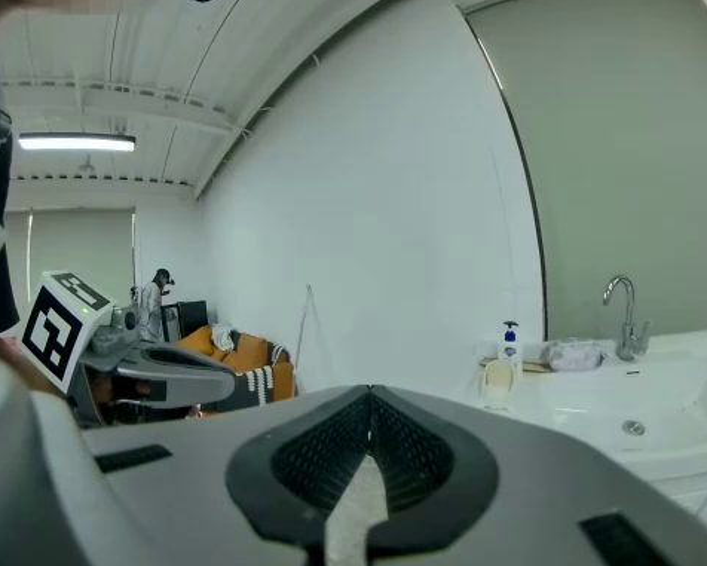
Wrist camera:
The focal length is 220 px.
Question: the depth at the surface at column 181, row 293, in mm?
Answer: 3030 mm

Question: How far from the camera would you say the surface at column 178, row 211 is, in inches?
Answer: 121.1 in

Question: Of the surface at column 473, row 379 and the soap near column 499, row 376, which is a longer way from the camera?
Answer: the surface at column 473, row 379

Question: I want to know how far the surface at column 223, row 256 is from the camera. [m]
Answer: 2.570 m

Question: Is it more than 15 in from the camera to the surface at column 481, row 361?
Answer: yes

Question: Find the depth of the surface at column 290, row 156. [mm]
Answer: 1477 mm

